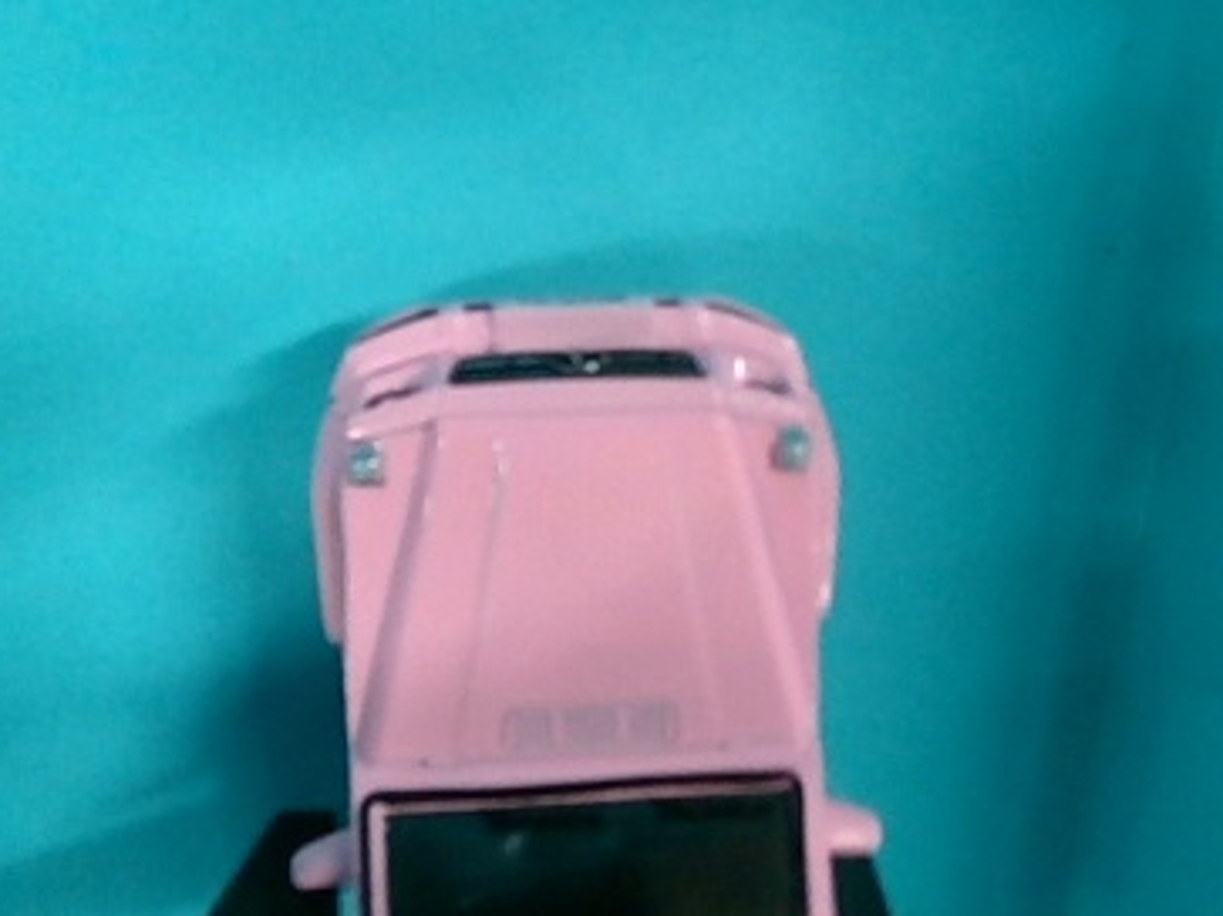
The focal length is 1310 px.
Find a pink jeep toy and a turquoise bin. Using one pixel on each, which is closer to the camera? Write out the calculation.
Pink jeep toy: pixel (581, 496), depth ≈ 12.6 cm
Turquoise bin: pixel (1167, 18), depth ≈ 16.1 cm
Compare the depths: 12.6 < 16.1
Closer: pink jeep toy
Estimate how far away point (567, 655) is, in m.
0.125
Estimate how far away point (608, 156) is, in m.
0.145
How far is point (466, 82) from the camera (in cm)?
13.7
